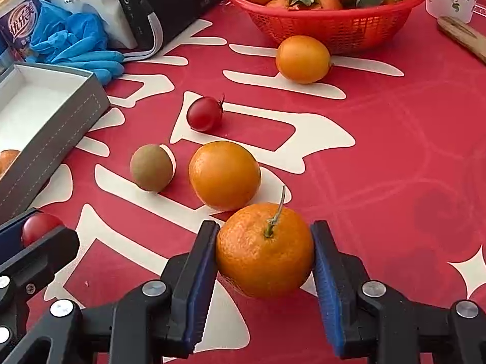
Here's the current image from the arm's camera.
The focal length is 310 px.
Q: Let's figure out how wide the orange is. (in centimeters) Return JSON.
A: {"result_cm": 3}
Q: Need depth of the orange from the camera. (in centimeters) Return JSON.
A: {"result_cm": 14}
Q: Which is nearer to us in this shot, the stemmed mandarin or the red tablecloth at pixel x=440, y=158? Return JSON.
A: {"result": "stemmed mandarin"}
